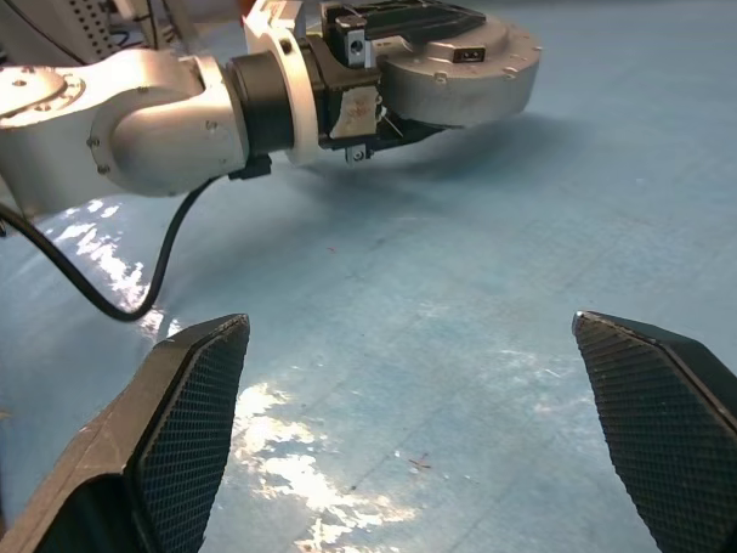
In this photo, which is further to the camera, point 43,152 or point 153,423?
point 43,152

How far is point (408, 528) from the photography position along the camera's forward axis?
0.452 feet

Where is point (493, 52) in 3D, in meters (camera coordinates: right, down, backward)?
(0.064, -0.114, -0.245)

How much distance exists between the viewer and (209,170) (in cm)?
22.9

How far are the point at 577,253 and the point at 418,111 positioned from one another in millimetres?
107

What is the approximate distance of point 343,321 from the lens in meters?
0.207

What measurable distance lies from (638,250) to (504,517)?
12.9 centimetres

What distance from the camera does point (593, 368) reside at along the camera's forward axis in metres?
0.098

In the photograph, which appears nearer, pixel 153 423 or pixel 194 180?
pixel 153 423

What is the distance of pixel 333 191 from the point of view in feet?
0.970

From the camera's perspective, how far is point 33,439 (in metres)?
0.197

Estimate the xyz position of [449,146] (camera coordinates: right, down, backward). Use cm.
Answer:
(5.2, -8.2, -30.7)

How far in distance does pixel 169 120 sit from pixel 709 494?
0.708 feet

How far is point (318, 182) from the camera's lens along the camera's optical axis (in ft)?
1.015

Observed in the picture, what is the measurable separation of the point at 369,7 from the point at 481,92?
0.068m

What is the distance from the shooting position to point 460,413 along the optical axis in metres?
0.162

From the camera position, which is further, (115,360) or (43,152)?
(115,360)
